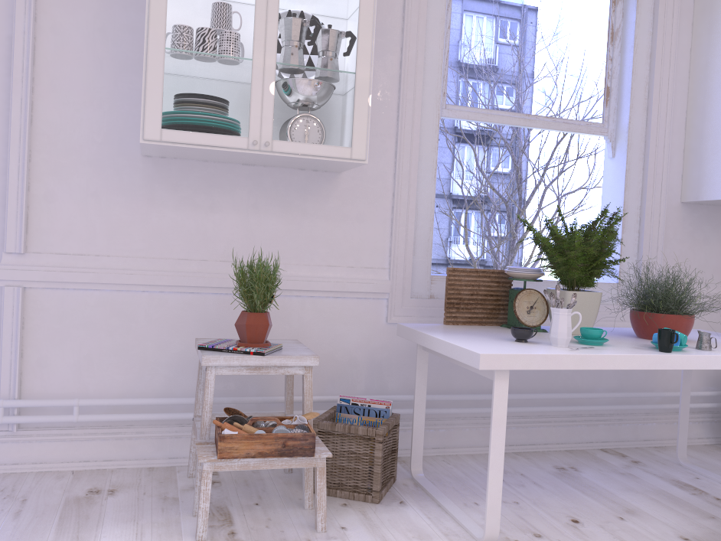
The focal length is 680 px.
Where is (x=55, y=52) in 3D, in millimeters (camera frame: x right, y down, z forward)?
(-1166, -834, 2589)

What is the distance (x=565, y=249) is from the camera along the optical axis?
259cm

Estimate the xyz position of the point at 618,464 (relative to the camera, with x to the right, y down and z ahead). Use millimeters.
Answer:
(1162, 877, 3068)

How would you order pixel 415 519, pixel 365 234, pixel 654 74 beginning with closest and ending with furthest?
pixel 415 519, pixel 365 234, pixel 654 74

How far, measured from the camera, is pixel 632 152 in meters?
3.41

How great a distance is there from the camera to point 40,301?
2.62m

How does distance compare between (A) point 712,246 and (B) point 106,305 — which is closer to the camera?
(B) point 106,305

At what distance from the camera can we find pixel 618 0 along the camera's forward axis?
3448mm

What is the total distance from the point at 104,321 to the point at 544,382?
2.02 meters

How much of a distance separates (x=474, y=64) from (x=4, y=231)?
219cm

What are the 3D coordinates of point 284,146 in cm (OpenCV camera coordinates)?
(-28, -45, 246)

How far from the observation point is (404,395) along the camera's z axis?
302 cm

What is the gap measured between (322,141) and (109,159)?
864 mm

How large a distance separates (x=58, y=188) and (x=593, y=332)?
2.07 metres

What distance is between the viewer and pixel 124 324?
2.71 m

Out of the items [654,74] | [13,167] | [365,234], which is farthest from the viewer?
[654,74]

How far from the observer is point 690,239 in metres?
3.49

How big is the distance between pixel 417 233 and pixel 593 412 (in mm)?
1282

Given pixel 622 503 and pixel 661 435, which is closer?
pixel 622 503

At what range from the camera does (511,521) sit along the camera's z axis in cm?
236

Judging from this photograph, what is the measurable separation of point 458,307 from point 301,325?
26.5 inches

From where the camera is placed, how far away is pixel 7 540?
2.01m

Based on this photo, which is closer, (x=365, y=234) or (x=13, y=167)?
(x=13, y=167)
